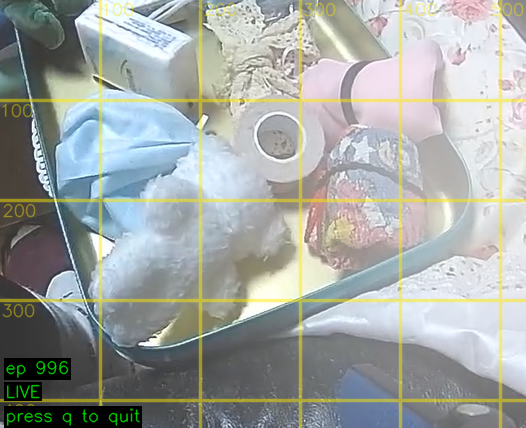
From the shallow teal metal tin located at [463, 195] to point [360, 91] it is 7.3cm.
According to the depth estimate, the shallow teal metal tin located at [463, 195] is 29.7cm from the camera.
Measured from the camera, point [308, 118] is 31.2cm away.
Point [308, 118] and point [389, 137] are 5.0cm apart.
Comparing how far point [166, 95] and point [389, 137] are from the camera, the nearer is point [389, 137].
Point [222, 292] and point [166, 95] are 12.0cm apart.
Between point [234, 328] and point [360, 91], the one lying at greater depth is point [360, 91].
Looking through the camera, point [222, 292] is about 27.9cm away.
